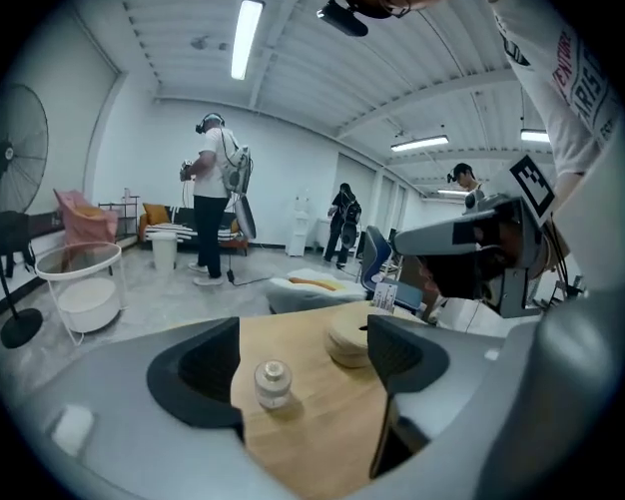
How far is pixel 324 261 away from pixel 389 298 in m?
2.39

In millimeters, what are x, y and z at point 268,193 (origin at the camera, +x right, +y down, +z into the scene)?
(-890, -1143, 2824)

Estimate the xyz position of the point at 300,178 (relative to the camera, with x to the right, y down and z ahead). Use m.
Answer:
(-0.266, -1.553, 3.031)

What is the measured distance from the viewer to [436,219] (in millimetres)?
4993

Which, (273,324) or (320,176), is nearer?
(273,324)

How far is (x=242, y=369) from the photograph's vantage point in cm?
26.6

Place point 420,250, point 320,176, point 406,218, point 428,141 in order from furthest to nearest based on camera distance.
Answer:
point 406,218 > point 320,176 > point 428,141 > point 420,250

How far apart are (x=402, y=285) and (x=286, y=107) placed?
139.41 inches

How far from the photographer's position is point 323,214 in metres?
3.55

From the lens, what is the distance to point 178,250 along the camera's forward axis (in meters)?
1.87

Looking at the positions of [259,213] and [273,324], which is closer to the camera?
[273,324]

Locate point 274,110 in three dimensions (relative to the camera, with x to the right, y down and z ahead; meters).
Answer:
(-0.737, -2.723, 2.212)

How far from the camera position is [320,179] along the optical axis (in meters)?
3.27

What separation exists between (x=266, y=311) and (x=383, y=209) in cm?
509.7

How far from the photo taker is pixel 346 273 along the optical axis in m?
2.57

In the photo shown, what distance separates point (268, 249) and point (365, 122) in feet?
10.30

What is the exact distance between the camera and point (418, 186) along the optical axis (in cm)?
473.9

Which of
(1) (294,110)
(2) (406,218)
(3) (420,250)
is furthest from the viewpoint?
(2) (406,218)

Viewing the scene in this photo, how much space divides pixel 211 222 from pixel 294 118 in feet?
9.21

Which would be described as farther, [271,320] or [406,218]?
[406,218]

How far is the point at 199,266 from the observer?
147.9cm

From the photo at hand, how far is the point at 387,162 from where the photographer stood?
3.84 meters

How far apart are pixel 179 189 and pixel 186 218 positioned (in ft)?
1.82
